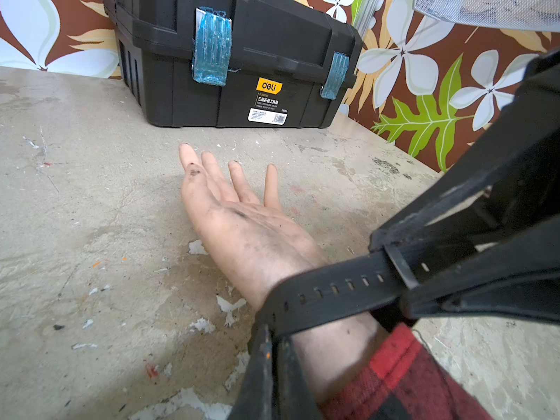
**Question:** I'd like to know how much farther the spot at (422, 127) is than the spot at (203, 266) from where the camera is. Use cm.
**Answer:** by 44.4 centimeters

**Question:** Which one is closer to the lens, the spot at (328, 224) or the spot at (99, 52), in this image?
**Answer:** The spot at (328, 224), I think.

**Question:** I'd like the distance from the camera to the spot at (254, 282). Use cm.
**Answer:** 10.6 centimeters, roughly.

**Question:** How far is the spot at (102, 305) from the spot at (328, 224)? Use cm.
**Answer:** It comes to 22.0 centimeters.

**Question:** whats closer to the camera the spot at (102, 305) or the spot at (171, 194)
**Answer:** The spot at (102, 305), it seems.

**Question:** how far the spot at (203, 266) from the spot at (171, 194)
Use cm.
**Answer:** They're about 9.0 centimeters apart.

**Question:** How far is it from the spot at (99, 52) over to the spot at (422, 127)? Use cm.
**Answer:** Somewhere around 73.9 centimeters.

